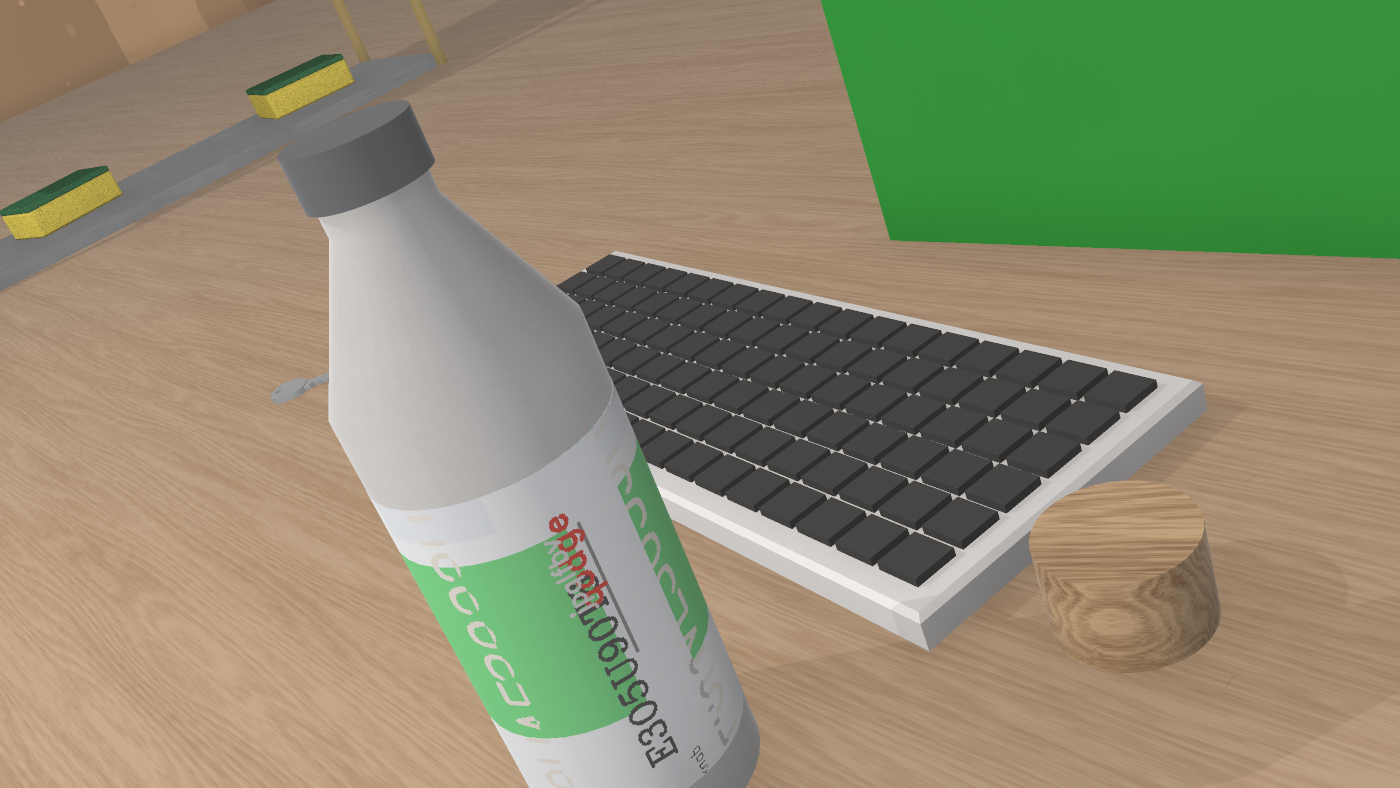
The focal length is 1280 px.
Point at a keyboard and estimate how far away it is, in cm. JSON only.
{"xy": [863, 434], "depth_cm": 43.6}
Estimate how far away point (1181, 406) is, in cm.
40.0
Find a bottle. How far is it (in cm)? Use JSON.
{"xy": [513, 479], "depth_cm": 27.7}
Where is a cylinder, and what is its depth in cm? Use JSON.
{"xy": [1126, 576], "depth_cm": 31.5}
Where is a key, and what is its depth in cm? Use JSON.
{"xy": [296, 388], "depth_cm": 70.0}
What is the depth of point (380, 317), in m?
0.269
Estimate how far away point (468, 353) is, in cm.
26.9
